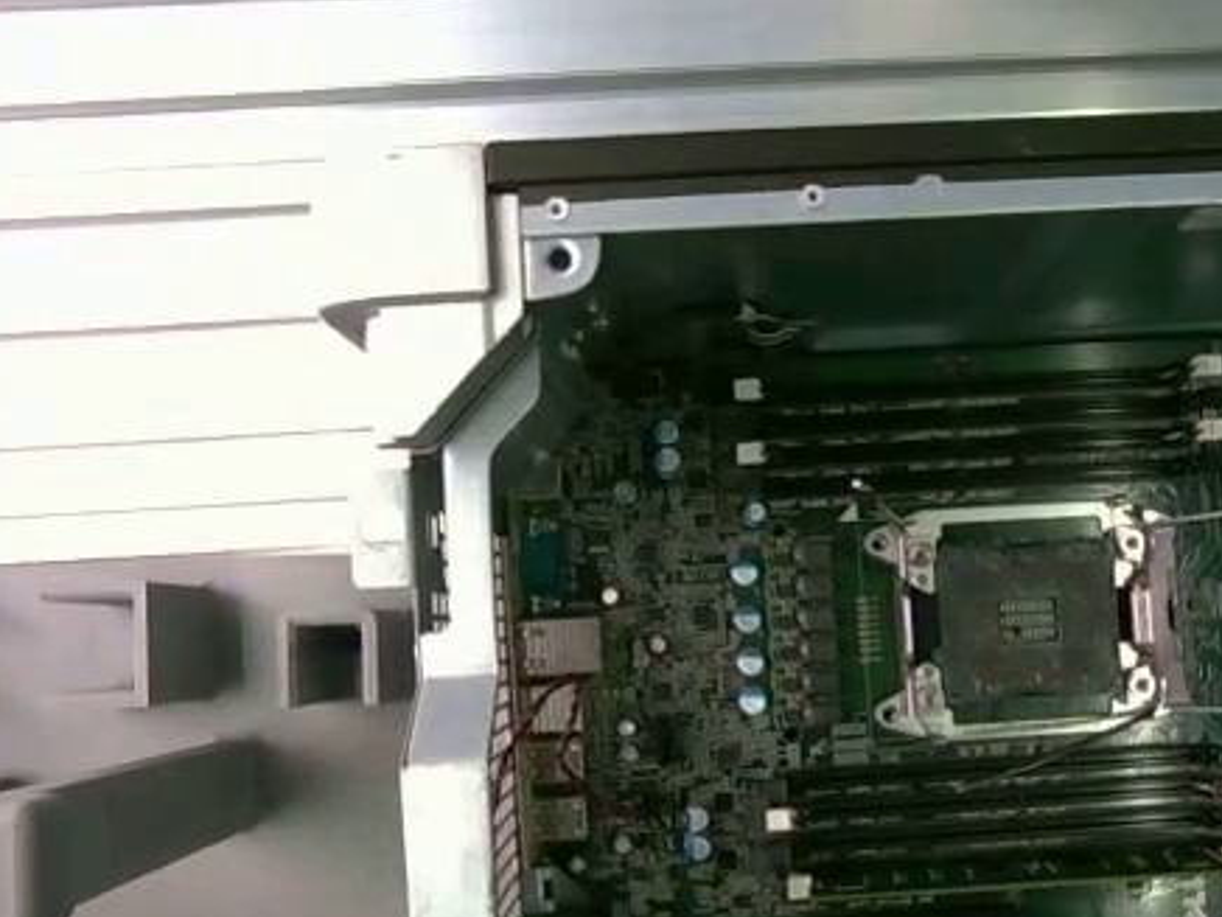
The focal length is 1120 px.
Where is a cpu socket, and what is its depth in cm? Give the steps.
Position in the image: (1024, 621)
Endpoints: (902, 626), (1148, 614)
Size in pixels = √((1148 - 902)² + (626 - 614)²) = 246 px
Actual size ≈ 8.0 cm
Depth = focal length × actual size / size in pixels = 1120 × 8.0 / 246 = 36.4 cm
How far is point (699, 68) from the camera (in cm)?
38.9
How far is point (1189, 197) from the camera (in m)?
0.218
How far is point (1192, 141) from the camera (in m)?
0.217
